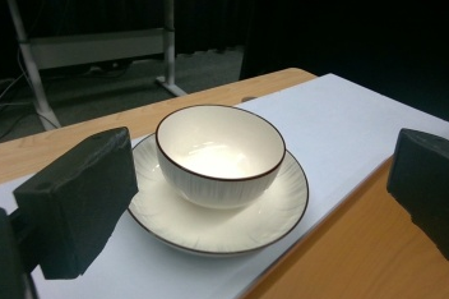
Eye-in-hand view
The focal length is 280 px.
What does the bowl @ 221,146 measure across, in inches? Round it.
About 4 inches

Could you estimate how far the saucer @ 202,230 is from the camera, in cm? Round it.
About 24 centimetres

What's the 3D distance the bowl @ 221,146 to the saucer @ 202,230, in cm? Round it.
About 11 centimetres

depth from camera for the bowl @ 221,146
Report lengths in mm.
About 318 millimetres

